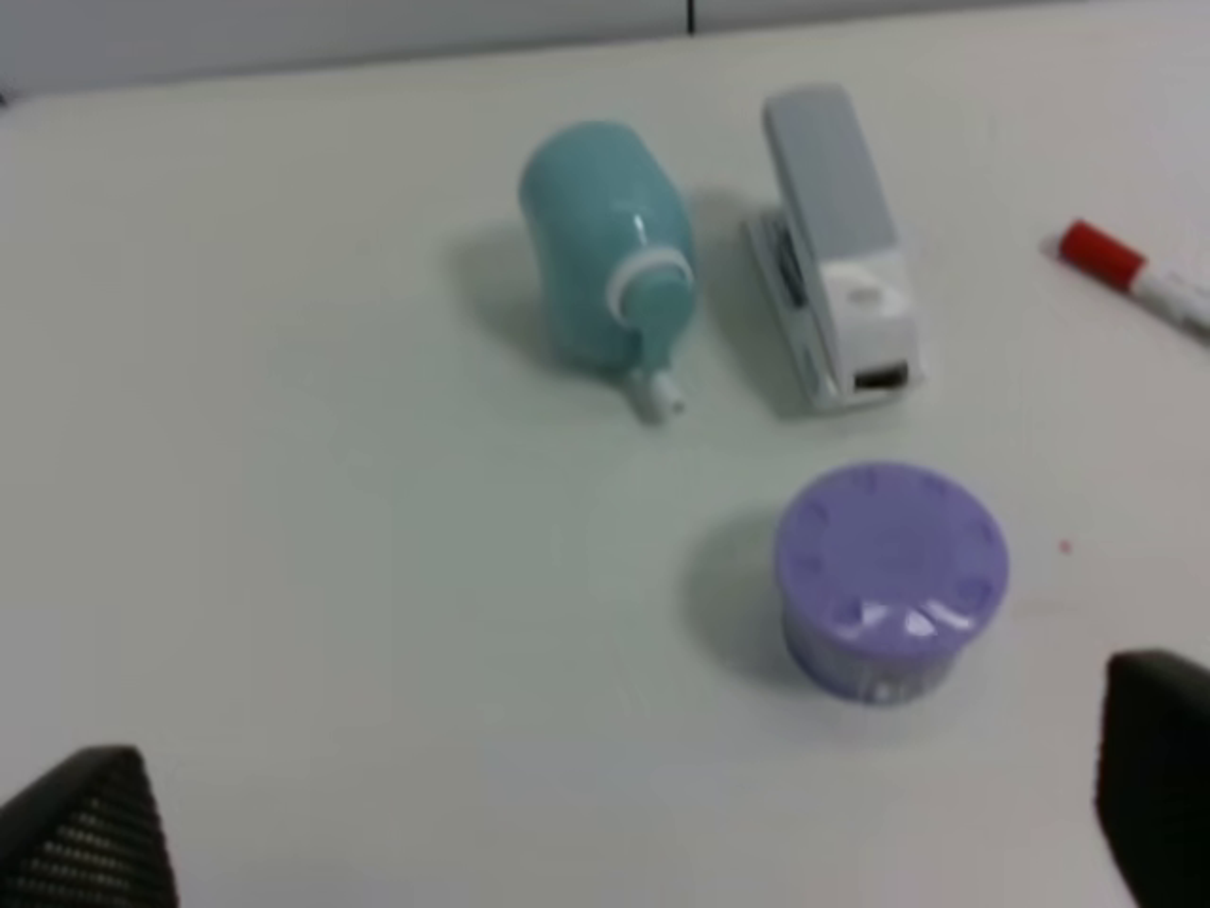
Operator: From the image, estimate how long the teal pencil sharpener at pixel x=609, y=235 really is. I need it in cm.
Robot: I'd guess 12.6 cm.
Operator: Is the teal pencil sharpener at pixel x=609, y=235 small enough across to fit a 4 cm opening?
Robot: No.
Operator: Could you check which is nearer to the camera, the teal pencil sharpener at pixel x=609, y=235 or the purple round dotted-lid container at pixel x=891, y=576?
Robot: That would be the purple round dotted-lid container.
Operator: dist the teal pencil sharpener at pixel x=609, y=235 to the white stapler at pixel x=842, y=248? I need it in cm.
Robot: Looks like 9.2 cm.
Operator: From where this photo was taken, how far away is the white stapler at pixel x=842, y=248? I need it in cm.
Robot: The depth is 44.9 cm.
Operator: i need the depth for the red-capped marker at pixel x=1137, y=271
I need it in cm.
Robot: Depth: 50.8 cm.
